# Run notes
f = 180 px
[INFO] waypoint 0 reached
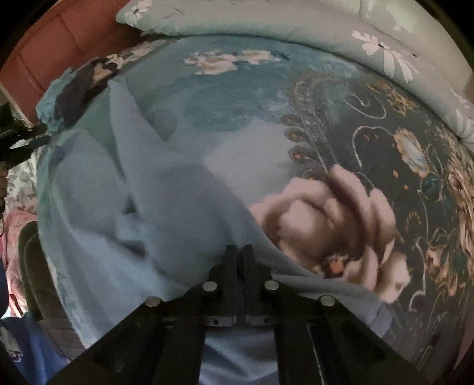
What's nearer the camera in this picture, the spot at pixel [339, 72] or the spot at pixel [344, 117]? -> The nearer one is the spot at pixel [344, 117].
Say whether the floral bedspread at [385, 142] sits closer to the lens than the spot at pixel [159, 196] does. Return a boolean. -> false
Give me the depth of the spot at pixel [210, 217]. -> I'd estimate 13.4 cm.
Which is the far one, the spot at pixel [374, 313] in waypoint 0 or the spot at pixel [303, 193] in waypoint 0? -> It would be the spot at pixel [303, 193] in waypoint 0.
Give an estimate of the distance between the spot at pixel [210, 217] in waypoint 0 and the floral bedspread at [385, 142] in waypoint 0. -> approx 22.4 cm
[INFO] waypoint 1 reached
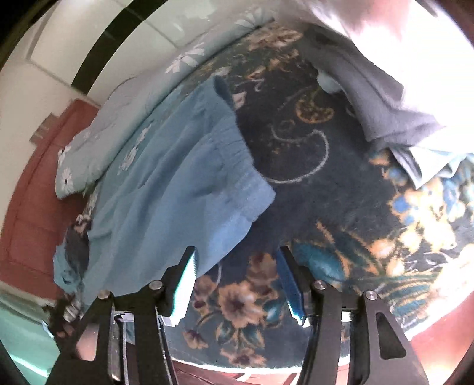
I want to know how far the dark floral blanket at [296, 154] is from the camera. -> The dark floral blanket at [296, 154] sits about 14.2 cm away.
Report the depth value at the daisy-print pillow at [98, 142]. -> 78.0 cm from the camera.
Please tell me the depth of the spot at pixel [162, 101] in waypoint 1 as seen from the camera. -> 52.9 cm.
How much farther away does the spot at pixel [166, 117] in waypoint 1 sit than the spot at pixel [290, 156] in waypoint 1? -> 26.5 cm more distance.
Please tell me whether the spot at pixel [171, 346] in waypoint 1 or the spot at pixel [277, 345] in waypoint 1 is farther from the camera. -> The spot at pixel [171, 346] in waypoint 1 is farther.
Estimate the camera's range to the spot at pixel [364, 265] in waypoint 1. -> It's 8.8 cm away.
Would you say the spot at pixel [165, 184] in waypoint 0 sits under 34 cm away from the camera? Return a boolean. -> true
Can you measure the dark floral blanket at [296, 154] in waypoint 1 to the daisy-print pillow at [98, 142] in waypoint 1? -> Looks like 110.1 cm.
